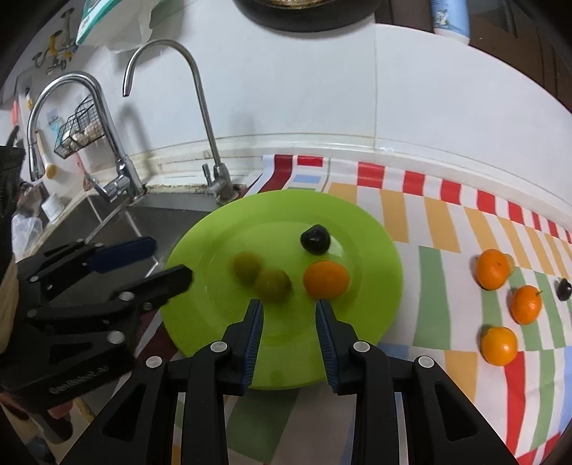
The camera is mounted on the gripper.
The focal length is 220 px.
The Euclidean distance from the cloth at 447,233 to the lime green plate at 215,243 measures twenty-seven centimetres.
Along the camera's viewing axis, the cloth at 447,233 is twenty-two centimetres out.
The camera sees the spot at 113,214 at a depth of thirty-nine centimetres.
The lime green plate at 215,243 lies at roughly twenty-three centimetres from the camera.
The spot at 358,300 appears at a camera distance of sixteen centimetres.
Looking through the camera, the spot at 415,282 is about eighteen centimetres away.
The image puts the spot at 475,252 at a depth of nineteen centimetres.
